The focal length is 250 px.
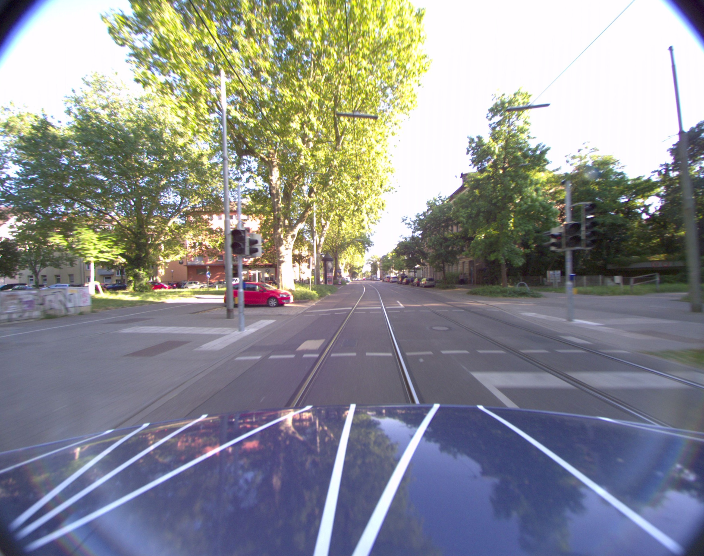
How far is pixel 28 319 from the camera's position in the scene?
370 inches

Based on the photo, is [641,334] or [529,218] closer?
[641,334]

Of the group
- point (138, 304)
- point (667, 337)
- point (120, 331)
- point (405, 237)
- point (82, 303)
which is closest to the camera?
point (667, 337)

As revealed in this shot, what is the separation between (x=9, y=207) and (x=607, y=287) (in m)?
53.4

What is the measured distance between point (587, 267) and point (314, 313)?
3405cm

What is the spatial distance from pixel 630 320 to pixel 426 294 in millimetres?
12647

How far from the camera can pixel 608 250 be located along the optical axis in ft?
94.2

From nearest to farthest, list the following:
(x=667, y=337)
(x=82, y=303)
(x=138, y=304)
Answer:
(x=667, y=337)
(x=82, y=303)
(x=138, y=304)

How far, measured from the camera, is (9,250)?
27793 millimetres

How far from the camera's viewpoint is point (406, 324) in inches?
328

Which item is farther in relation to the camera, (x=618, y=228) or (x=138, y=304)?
(x=618, y=228)

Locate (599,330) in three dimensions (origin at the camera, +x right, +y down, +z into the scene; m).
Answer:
(6.90, 1.39, 6.95)

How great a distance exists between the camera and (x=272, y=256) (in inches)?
1692

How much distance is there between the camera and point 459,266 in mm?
40780

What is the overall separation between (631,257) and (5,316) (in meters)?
47.4

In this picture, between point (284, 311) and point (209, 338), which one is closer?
point (209, 338)

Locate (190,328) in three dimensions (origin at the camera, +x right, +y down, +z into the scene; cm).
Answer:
(-567, 165, 860)

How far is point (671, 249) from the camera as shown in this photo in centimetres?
2859

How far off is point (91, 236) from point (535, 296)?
29013 millimetres

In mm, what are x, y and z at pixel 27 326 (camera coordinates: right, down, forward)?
(-11998, 1668, 9108)

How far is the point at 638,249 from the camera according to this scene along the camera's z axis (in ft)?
92.4

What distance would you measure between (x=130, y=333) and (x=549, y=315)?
14.7 metres

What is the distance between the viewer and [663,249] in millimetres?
27673
